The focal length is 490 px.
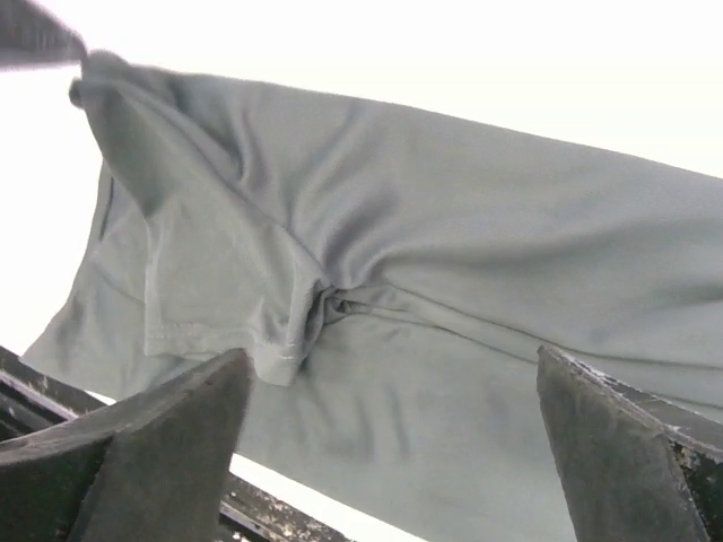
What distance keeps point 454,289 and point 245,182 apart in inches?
5.47

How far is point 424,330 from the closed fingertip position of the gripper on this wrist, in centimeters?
10.7

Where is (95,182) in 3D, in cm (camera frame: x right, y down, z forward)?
(-17.7, -5.9, 34.1)

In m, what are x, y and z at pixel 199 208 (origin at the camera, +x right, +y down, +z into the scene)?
(-0.098, -0.038, 0.307)

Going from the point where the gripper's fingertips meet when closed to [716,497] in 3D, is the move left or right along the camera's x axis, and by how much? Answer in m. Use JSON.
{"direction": "right", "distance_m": 0.038}

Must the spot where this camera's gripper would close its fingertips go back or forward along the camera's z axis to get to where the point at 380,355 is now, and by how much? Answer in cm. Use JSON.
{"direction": "forward", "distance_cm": 11.4}

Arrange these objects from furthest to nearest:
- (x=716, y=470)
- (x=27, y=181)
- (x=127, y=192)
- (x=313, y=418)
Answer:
(x=27, y=181) > (x=127, y=192) > (x=313, y=418) > (x=716, y=470)

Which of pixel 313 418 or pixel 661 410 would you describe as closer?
pixel 661 410

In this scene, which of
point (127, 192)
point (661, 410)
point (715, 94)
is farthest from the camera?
point (127, 192)

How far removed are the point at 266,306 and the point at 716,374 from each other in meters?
0.228

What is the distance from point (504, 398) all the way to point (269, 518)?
0.164 metres

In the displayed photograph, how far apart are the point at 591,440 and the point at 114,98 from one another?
33.0cm

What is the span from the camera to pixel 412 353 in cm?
25.4

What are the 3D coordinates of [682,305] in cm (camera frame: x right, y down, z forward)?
(14.2, 1.5, 20.5)

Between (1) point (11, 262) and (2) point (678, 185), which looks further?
(1) point (11, 262)

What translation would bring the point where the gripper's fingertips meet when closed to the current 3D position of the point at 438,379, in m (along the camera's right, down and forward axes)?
(0.030, 0.028, 0.101)

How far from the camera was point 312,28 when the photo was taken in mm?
276

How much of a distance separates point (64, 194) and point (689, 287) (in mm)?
383

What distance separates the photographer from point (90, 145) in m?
0.342

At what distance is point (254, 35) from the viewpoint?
11.46 inches

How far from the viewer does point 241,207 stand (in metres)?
0.292

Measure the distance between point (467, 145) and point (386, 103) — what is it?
0.050 m

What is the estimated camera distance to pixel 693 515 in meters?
0.066

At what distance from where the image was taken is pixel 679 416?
0.085 meters

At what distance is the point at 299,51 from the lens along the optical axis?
0.279 m

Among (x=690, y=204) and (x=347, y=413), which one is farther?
(x=347, y=413)

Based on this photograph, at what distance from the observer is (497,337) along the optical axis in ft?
0.776
